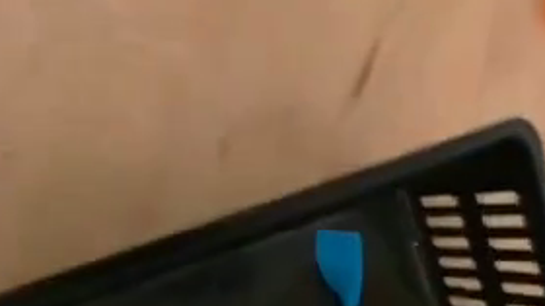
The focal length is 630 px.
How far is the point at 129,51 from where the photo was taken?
7.35 inches

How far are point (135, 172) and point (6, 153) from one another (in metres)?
0.036

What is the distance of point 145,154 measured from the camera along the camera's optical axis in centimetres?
18.7

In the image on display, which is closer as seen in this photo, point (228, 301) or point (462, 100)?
point (228, 301)

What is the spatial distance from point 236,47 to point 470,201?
0.277 ft

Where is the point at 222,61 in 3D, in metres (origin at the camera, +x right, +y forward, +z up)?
(-0.015, 0.196, 0.028)

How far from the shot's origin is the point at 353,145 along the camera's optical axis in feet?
0.681

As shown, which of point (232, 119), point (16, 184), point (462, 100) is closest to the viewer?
point (16, 184)

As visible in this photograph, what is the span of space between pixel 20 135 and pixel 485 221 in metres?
0.135

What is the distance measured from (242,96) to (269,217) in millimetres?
66

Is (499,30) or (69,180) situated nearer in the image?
(69,180)

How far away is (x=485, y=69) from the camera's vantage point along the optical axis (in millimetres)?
225

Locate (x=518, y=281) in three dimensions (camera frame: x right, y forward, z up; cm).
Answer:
(7.0, 17.8, -3.7)

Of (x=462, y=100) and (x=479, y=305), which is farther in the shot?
(x=462, y=100)

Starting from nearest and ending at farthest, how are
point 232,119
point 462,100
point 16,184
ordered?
point 16,184, point 232,119, point 462,100

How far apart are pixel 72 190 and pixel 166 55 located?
4.8cm

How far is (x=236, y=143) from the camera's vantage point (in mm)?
195

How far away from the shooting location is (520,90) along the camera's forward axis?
0.230 m

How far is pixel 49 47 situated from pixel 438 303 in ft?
0.480

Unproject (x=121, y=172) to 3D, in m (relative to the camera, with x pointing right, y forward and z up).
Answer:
(-0.044, 0.184, -0.006)

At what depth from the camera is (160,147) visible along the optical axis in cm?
18.8

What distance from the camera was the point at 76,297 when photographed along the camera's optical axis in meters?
0.128

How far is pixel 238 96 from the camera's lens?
197mm
